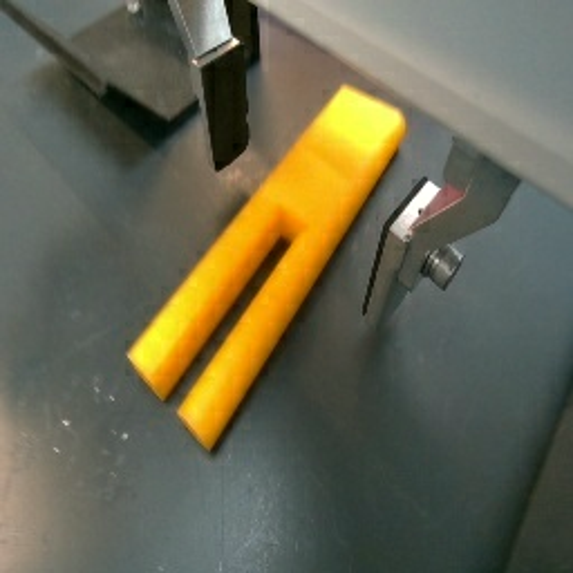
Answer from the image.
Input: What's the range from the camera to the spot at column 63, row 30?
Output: roughly 0.266 meters
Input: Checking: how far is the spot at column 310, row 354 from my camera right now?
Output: roughly 0.137 meters
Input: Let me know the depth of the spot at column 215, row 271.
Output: roughly 0.138 meters
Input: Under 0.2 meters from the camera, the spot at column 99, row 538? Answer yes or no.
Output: yes
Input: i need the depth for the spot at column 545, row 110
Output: roughly 0.056 meters
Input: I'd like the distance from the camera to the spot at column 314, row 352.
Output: roughly 0.137 meters
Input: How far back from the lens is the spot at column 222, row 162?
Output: roughly 0.172 meters
